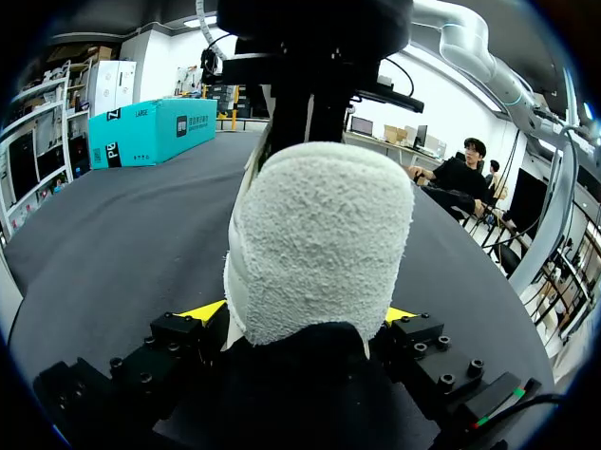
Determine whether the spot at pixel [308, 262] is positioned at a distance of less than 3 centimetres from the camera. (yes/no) no
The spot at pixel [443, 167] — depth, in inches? 55.1 inches
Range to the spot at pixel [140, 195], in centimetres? 23.6 centimetres
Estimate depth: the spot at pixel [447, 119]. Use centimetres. 267.4 centimetres
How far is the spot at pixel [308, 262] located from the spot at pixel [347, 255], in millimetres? 12 millimetres
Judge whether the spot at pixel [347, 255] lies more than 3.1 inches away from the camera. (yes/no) no
